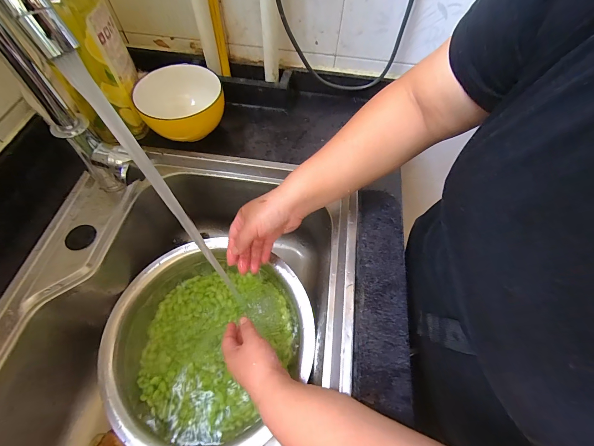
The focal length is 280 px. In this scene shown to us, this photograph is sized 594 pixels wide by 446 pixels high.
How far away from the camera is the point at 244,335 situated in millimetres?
357

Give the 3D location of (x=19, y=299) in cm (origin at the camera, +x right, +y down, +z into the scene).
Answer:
(-34.6, 9.5, 35.0)

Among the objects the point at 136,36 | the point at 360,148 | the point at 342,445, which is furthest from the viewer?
the point at 136,36

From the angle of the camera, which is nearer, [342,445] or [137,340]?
[342,445]

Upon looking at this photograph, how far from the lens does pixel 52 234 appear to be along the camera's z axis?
0.39 metres

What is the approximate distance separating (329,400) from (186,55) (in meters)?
0.62

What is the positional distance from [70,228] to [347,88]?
1.665 ft

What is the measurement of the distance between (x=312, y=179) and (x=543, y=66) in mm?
221

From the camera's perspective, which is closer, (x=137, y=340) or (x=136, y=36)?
(x=137, y=340)

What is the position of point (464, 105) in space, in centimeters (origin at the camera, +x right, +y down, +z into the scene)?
(17.2, -12.0, 28.8)

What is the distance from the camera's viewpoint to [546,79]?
0.18 meters

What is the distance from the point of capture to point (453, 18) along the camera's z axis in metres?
0.43

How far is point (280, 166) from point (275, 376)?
0.988 feet

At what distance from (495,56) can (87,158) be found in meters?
0.47

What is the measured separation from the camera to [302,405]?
0.27 metres

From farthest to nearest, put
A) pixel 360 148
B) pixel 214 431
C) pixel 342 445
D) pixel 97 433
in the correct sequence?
pixel 97 433 > pixel 214 431 > pixel 360 148 > pixel 342 445

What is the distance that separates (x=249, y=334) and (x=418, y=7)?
532mm

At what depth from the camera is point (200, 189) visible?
493mm

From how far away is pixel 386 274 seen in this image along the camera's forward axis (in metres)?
0.38

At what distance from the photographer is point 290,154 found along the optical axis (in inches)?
18.73

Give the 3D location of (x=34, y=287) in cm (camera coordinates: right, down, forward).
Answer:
(-33.5, 8.3, 35.8)

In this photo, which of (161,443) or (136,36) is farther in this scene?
(136,36)

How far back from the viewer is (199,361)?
1.387 ft
